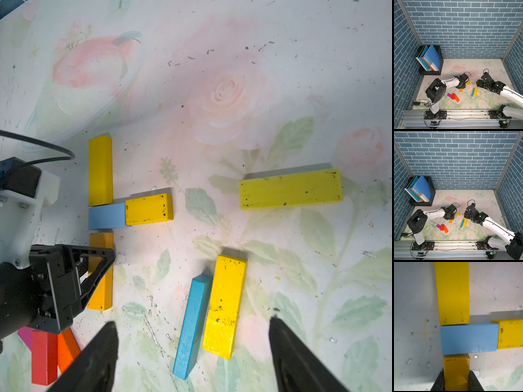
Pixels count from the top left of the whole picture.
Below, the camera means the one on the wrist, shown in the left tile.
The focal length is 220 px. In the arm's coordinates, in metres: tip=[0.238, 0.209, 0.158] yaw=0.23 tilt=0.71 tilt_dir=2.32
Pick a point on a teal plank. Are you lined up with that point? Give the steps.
Teal plank: pixel (194, 305)
Where the gripper would land, going straight down: (240, 275)
Offset right in the picture ≈ -0.044 m
Offset up in the picture ≈ -0.029 m
Picture right, in the arm's axes = (cos(yaw), sin(yaw)) = (cos(0.23), sin(0.23)) = (0.974, 0.228)
Picture up, in the arm's axes = (-sin(yaw), cos(yaw)) = (-0.228, 0.974)
Move = offset right × picture right + offset up × picture up = -0.044 × (0.974, 0.228) + (-0.029) × (-0.228, 0.974) = (-0.036, -0.038) m
Target = tip + move = (0.238, 0.209) + (-0.036, -0.038) = (0.202, 0.171) m
Length of the move = √((-0.036)² + (-0.038)²) = 0.052 m
Lined up (within 0.02 m)? 0.052 ≥ 0.02, so no
